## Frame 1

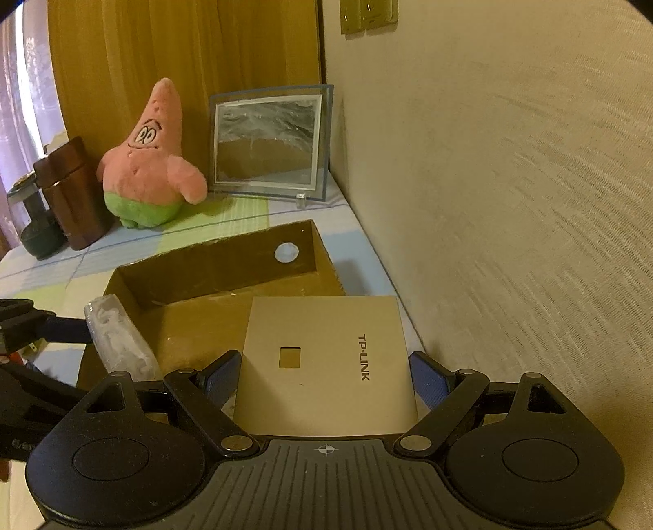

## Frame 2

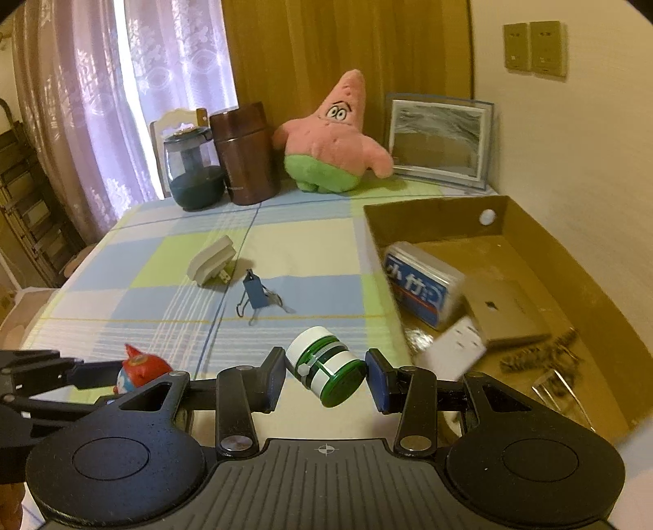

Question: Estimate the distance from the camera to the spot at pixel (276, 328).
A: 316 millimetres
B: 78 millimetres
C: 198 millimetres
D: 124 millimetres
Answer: A

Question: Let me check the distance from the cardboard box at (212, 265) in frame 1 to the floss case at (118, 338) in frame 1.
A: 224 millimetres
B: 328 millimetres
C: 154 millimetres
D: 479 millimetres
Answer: C

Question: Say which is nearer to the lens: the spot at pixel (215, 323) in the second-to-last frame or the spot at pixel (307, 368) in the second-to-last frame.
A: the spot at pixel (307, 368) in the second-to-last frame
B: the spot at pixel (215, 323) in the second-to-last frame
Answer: A

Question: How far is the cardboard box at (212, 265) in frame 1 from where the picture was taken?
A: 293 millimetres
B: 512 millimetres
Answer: A

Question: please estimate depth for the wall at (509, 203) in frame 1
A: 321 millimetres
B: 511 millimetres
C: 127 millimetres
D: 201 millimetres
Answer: C

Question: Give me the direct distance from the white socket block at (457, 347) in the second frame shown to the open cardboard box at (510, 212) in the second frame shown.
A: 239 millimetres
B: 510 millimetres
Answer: A

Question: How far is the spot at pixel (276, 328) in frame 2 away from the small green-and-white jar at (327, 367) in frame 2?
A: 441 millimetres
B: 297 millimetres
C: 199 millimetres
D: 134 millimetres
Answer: C

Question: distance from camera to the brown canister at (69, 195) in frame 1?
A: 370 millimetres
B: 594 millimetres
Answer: A

